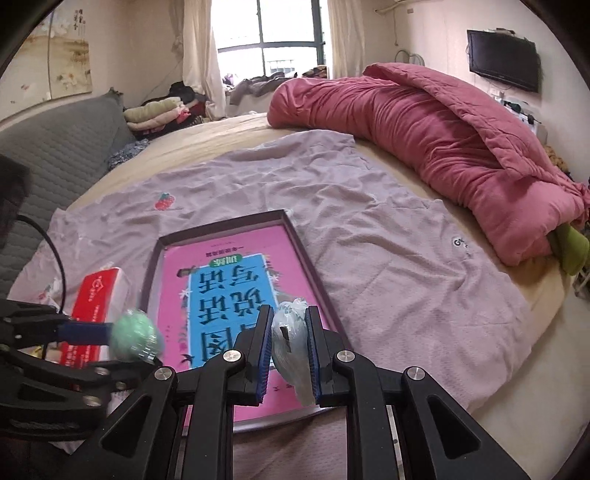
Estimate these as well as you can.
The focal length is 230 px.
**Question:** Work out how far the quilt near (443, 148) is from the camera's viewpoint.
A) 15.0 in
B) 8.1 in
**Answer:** A

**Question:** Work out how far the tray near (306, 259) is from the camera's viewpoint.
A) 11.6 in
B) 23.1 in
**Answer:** A

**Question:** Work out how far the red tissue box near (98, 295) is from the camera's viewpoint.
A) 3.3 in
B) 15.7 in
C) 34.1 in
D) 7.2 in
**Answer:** D

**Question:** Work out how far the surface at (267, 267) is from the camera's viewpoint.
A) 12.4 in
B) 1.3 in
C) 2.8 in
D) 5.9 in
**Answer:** A

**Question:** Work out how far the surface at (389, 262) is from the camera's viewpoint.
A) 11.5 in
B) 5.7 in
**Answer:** A

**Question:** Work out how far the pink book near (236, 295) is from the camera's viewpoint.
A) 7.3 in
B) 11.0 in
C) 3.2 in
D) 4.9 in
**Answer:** B

